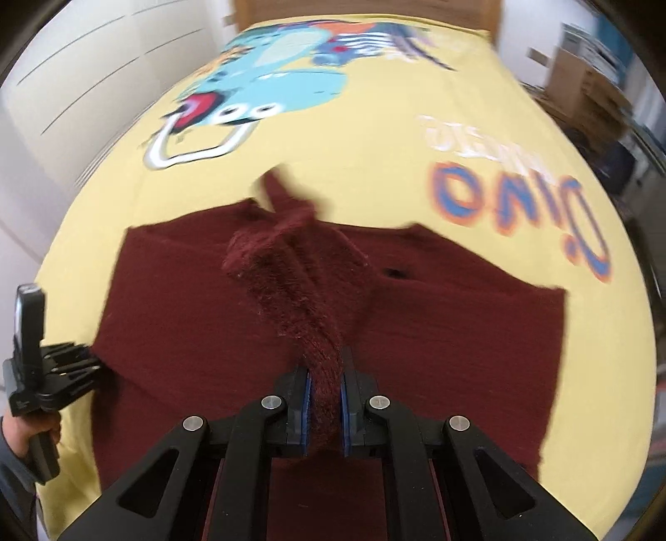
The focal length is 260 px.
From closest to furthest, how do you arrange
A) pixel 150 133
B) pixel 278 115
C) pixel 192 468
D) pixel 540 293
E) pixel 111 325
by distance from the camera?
pixel 192 468
pixel 540 293
pixel 111 325
pixel 278 115
pixel 150 133

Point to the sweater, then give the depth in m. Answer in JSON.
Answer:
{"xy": [458, 333], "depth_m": 0.182}

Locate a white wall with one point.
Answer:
[63,104]

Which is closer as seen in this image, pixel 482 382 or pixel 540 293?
pixel 482 382

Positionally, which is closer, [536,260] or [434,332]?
[434,332]

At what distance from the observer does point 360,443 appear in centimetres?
6.2

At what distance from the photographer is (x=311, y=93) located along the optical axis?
41.1cm

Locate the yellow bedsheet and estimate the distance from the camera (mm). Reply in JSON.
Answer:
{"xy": [375, 146], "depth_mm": 308}

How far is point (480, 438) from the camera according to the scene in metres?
0.054

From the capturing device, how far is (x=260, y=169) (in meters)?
0.299

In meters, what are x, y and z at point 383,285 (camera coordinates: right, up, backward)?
(0.042, -0.002, -0.196)

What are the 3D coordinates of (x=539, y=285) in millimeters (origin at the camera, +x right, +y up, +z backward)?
(223, -3, -206)

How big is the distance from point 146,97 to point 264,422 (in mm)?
1454

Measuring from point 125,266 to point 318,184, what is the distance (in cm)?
25.8

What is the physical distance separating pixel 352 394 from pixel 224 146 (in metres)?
0.395

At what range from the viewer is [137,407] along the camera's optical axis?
174 millimetres

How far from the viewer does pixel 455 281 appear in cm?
20.5

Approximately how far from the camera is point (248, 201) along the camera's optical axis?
0.247m

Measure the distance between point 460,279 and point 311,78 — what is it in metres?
0.561

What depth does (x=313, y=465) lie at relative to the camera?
138 millimetres
